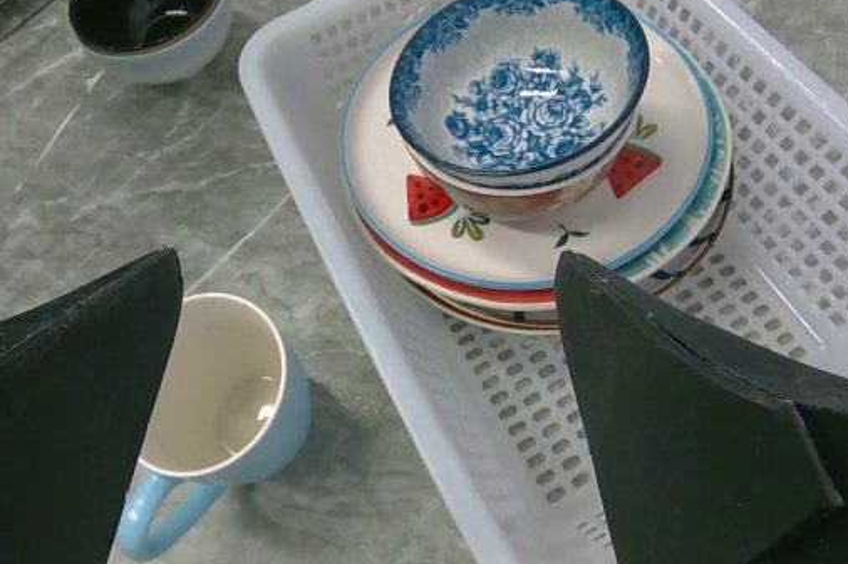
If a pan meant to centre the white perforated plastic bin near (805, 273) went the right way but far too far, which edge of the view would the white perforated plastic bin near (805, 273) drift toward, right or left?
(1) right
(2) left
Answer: (2) left
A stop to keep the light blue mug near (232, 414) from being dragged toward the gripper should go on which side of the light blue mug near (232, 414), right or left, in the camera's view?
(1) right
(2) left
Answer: (1) right
